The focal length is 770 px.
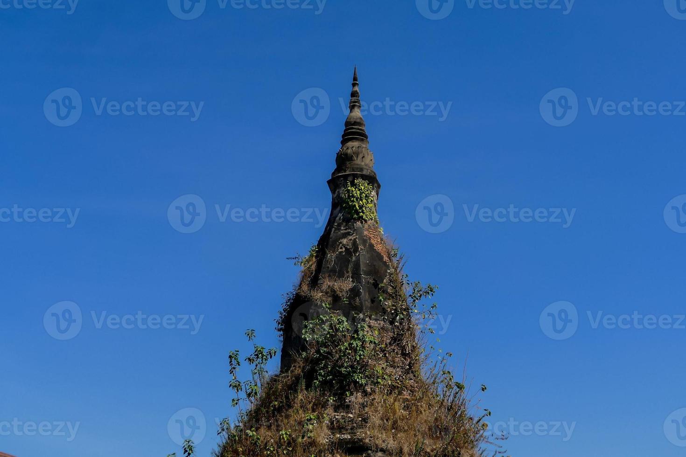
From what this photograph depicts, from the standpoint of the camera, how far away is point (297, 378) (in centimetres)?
1323

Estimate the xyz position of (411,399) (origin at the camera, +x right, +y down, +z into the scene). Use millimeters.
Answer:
(1145, 2852, 12758)

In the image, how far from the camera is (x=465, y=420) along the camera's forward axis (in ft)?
41.5

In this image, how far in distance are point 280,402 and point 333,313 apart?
184 cm

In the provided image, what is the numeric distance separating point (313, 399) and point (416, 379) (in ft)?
6.04

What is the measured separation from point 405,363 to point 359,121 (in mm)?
5280

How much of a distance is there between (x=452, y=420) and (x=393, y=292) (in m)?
2.60

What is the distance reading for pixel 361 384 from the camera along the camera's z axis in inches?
504

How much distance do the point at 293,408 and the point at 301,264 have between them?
10.5 feet

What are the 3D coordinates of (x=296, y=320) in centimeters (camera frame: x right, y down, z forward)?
(-86, 170, 1418)

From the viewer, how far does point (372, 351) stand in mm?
13117

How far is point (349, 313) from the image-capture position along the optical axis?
1373cm

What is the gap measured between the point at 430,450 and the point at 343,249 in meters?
4.14

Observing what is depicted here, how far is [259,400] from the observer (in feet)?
43.1

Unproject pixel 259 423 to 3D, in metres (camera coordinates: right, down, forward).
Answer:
(-1.39, 3.25, 12.76)

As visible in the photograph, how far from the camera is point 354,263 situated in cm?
1422

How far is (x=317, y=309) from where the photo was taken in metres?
13.9

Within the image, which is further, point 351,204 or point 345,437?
point 351,204

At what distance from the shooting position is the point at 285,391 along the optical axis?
13086mm

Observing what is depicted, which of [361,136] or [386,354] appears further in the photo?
[361,136]

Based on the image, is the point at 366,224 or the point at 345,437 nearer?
the point at 345,437
